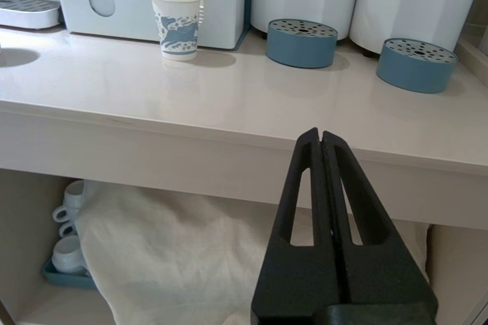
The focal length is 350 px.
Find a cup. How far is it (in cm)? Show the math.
Location: (68, 259)
Edges: (62, 238), (72, 273)
Span in the image = √((72 − 62)² + (273 − 238)²) = 36 px
True span ≈ 7.7 cm
Distance = focal length × true span ÷ span in the image = 350 × 7.7 ÷ 36 = 74.9 cm
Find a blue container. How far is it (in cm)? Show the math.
Location: (415, 65)
Edges: (380, 56), (450, 75)
Span in the image = √((450 − 380)² + (75 − 56)²) = 73 px
True span ≈ 11.2 cm
Distance = focal length × true span ÷ span in the image = 350 × 11.2 ÷ 73 = 53.7 cm
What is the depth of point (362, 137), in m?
0.401
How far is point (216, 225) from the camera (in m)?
0.653
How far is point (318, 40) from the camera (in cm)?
54.8
